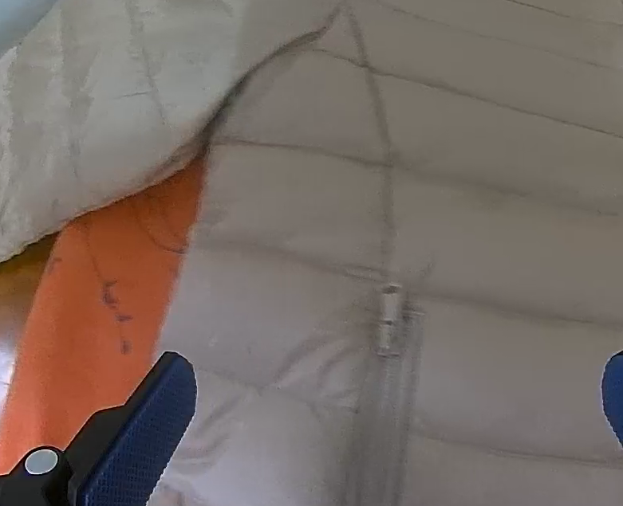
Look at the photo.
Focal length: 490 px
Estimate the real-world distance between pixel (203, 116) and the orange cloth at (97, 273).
0.082 m
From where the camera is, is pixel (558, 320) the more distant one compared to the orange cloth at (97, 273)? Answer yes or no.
no
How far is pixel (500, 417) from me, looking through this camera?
0.140 m
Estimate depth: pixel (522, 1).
0.224 m
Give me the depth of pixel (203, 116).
0.201 m
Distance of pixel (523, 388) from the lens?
0.142 m
